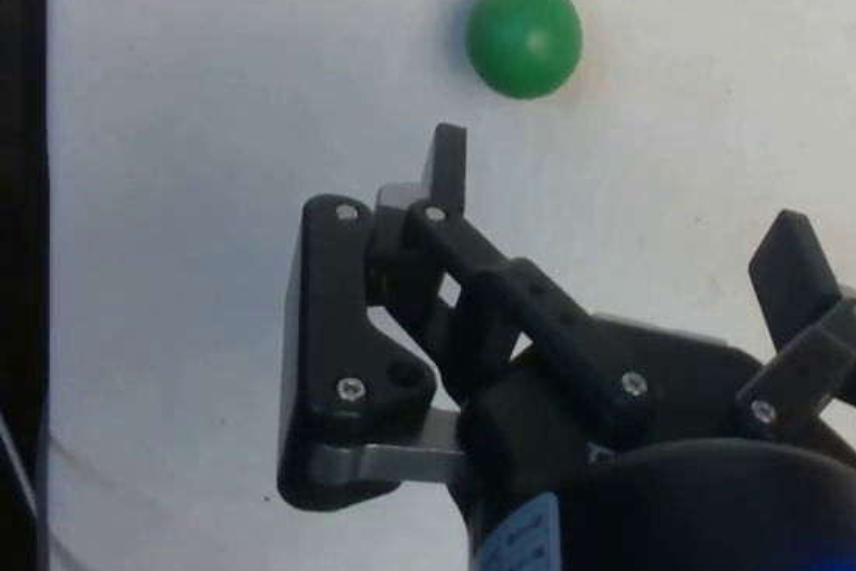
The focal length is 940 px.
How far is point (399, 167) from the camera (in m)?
0.411
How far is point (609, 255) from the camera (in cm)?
43.3
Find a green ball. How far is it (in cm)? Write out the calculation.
Location: (523, 30)
Opposite edges: (467, 37), (581, 37)
Span in pixels = 581 - 467 = 114 px
Real span ≈ 4.1 cm
Distance = focal length × real span / span in pixels = 940 × 4.1 / 114 = 33.8 cm
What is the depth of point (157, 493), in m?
0.538
